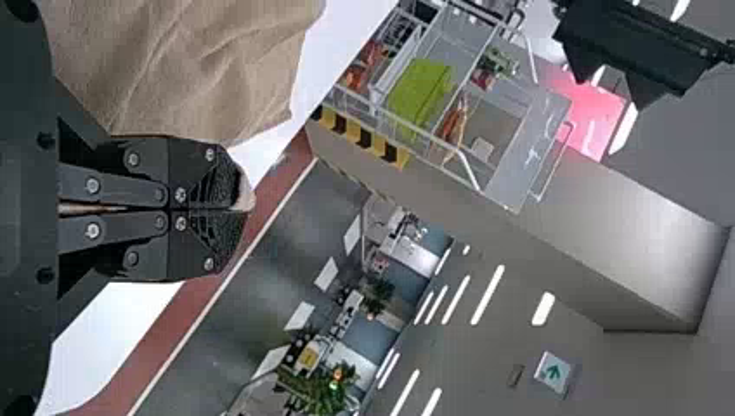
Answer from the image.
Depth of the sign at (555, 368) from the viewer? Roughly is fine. About 288 cm.
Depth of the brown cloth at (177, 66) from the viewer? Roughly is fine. About 35 cm.
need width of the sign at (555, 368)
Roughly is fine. About 24 cm.
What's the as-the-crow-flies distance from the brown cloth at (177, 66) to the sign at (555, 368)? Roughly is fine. About 329 cm.
